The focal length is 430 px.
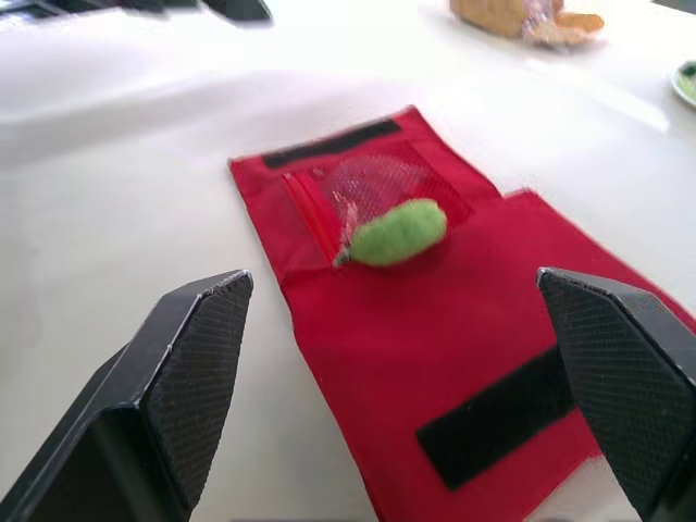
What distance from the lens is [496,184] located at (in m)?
0.33

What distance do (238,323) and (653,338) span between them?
3.01 inches

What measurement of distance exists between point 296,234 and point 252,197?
5.8 cm

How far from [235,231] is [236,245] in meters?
0.01

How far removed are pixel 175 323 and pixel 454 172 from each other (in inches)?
11.85

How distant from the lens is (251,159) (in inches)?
14.08

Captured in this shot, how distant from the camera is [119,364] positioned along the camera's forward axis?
62 mm

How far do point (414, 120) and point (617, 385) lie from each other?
14.08 inches

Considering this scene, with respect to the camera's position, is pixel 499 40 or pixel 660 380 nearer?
pixel 660 380

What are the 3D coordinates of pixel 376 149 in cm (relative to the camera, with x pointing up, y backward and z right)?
(9.4, -35.9, 2.2)

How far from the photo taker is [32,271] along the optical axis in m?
0.28

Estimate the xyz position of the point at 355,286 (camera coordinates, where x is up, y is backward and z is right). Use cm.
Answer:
(-1.5, -25.6, 0.3)

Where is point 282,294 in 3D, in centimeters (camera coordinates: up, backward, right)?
(-2.0, -26.2, -4.2)

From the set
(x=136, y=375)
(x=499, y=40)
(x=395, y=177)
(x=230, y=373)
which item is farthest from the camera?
(x=499, y=40)

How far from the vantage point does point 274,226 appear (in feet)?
0.98

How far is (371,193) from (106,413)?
10.83 inches

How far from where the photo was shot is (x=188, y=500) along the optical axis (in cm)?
6.4

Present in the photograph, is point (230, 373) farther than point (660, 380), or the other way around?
point (230, 373)

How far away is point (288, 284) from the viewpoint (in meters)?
0.27

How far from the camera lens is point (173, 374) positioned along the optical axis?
0.06m

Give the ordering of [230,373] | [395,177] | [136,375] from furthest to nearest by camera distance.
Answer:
1. [395,177]
2. [230,373]
3. [136,375]

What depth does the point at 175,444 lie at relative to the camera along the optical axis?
0.06 meters

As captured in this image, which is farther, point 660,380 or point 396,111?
point 396,111
